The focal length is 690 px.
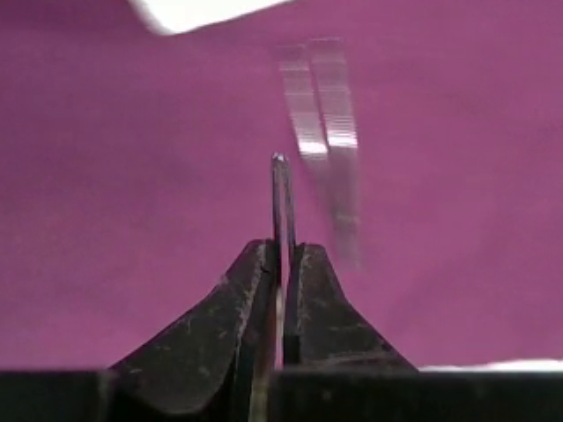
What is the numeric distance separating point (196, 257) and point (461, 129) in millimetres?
101

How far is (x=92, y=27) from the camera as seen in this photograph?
180mm

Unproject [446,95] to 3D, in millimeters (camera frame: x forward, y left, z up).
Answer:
(214, -52, 36)

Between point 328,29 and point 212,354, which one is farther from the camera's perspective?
point 328,29

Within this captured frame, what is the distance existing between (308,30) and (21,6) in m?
0.075

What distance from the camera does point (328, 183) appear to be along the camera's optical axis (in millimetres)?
231

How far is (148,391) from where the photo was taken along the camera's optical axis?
0.072 m

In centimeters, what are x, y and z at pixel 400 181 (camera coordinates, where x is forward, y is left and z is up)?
(23.6, -4.1, 1.0)

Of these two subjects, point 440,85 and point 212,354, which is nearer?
point 212,354

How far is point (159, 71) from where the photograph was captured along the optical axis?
19.2cm

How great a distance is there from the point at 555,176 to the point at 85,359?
0.192 metres

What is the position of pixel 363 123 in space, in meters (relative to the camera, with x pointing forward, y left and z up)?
(0.216, -0.026, 0.028)

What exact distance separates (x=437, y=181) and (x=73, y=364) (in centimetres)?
15.7

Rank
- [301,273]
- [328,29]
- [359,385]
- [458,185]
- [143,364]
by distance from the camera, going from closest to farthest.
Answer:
[359,385] → [143,364] → [301,273] → [328,29] → [458,185]

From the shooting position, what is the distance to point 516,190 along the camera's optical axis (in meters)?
0.249

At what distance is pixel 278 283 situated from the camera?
14.4 centimetres

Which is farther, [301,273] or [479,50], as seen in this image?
[479,50]

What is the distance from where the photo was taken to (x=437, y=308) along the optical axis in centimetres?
29.1

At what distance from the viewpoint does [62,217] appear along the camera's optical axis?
223 millimetres

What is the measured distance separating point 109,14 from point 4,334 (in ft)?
0.448

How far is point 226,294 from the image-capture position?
0.111 metres

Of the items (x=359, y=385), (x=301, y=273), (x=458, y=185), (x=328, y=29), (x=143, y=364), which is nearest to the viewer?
(x=359, y=385)

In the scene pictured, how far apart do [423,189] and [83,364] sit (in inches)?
5.86
